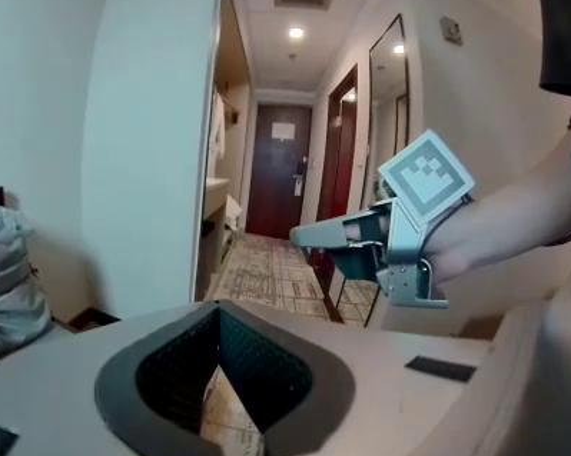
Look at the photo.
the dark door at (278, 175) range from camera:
3.17 m
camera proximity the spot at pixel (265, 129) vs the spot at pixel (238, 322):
the spot at pixel (238, 322)
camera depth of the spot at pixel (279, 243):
3.19 m
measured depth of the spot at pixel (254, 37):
1.50 m
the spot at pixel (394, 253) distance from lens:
0.20 m
